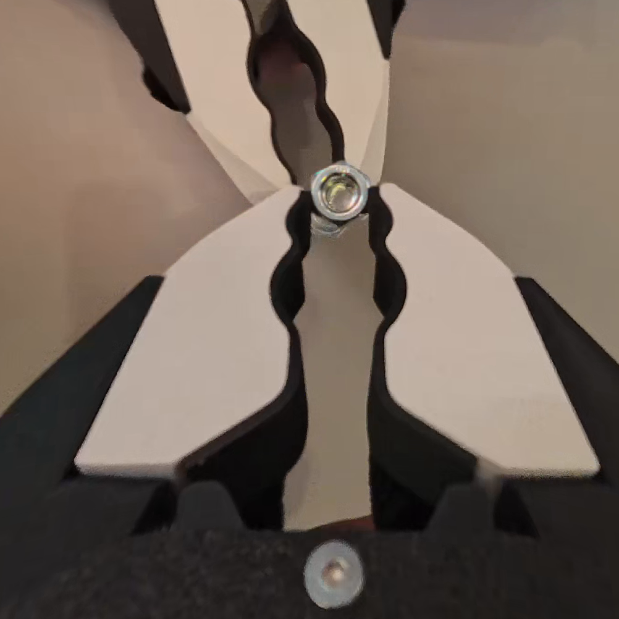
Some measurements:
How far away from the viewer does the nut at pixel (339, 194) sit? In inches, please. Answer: 5.4
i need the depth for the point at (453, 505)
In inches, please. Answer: 2.4
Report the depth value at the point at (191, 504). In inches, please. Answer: 2.5
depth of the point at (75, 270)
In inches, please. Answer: 10.8
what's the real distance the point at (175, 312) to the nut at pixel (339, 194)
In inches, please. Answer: 2.7
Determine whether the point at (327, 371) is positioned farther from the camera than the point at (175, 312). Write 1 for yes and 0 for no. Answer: 1
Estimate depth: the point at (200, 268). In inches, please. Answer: 3.8
